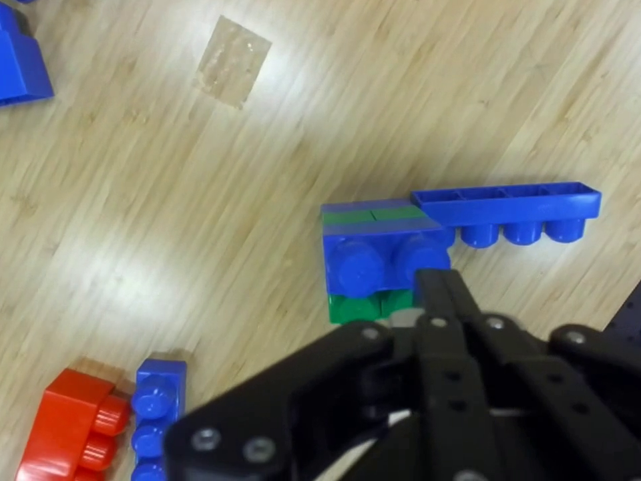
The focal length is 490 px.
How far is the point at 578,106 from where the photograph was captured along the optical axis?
34.3 cm

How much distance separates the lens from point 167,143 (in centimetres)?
35.0

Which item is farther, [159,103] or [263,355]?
[263,355]

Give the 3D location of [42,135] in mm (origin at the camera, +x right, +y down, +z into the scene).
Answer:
(-188, -72, 349)

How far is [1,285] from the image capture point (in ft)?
1.224

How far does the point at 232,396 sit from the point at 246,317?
285 millimetres

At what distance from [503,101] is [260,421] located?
12.53 inches

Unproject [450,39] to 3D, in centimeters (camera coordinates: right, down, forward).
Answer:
(9.0, -13.9, 33.4)

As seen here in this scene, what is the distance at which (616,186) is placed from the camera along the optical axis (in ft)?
1.170

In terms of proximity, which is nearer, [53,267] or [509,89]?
[509,89]

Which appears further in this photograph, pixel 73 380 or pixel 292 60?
pixel 73 380

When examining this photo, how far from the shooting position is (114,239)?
0.365 metres

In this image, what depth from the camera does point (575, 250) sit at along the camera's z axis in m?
0.367

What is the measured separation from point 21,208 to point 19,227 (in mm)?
14

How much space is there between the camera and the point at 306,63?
1.109 ft

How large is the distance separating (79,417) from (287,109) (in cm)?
26.2

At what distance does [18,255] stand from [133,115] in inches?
5.24

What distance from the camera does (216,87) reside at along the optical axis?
34.1 cm

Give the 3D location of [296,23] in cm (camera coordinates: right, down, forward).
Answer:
(-1.6, -14.6, 33.2)

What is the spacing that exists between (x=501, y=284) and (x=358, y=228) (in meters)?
0.173

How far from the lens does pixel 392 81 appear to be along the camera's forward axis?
340 mm
